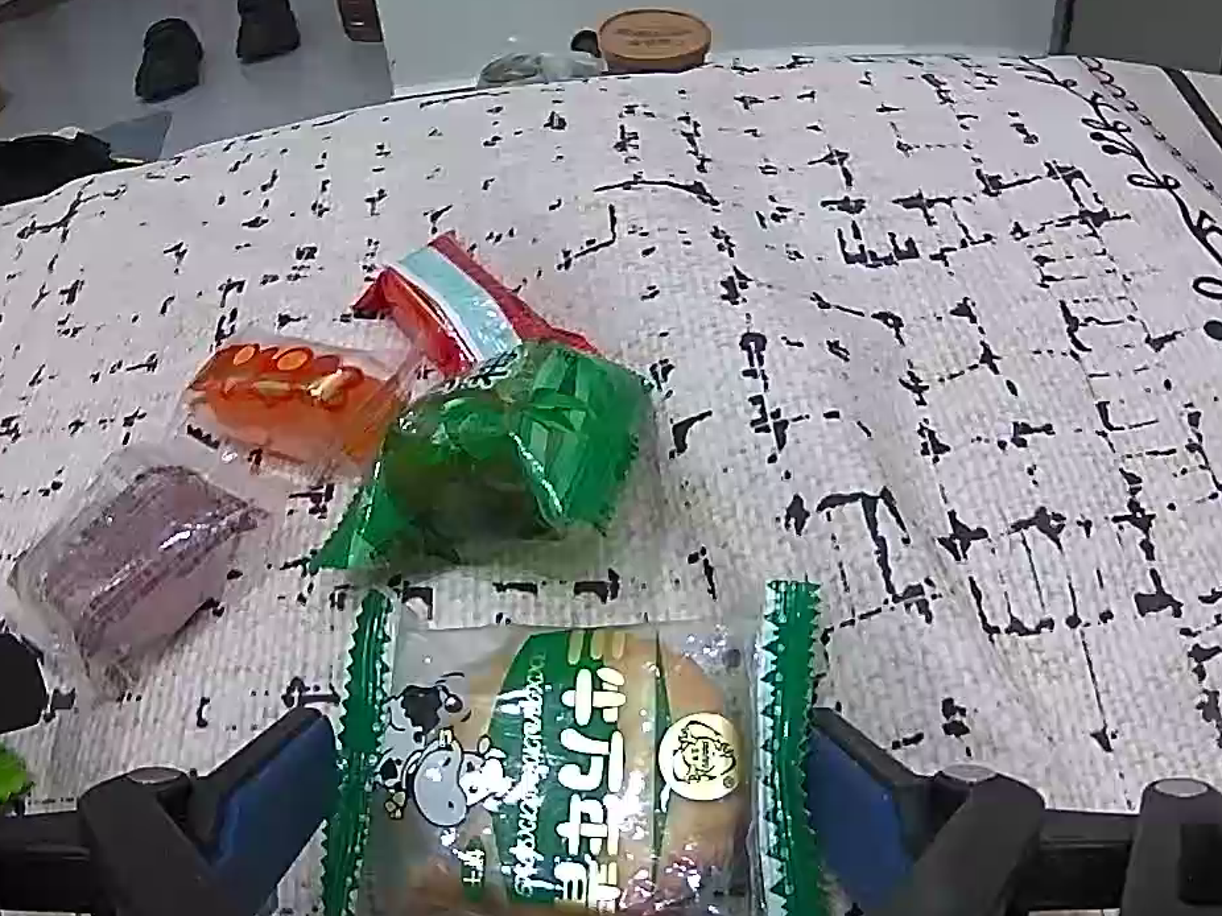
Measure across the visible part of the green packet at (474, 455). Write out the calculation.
Real size ≈ 3.1 cm
Edge pixels: (456, 381), (497, 548)
Size in pixels = √((497 - 456)² + (548 - 381)²) = 172 px
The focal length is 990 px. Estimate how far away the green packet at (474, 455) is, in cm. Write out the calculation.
Depth = focal length × real size / size in pixels = 990 × 3.1 / 172 = 17.8 cm
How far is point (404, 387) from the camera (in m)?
0.219
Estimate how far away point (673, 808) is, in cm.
13.4
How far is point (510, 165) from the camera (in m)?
0.266
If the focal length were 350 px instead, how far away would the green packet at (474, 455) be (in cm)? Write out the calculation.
Depth = focal length × real size / size in pixels = 350 × 3.1 / 172 = 6.3 cm
